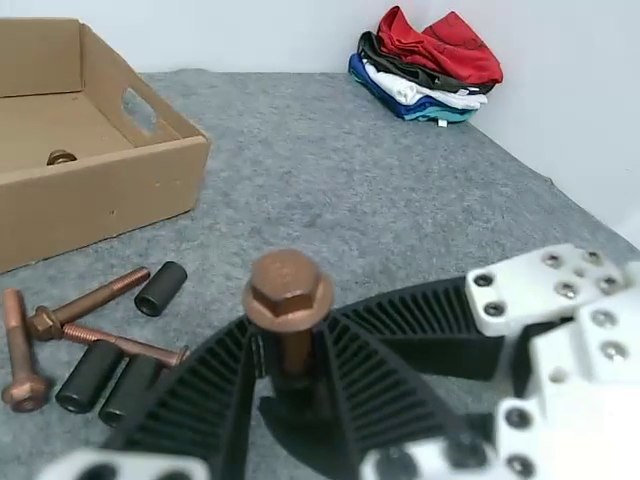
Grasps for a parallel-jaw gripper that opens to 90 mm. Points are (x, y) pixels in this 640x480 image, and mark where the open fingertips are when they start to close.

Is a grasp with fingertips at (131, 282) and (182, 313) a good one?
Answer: Yes

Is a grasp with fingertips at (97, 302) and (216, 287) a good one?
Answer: No

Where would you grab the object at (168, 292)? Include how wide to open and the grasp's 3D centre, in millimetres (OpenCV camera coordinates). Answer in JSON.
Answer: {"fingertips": [[130, 318], [190, 272]], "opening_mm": 53, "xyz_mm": [-100, 35, 291]}

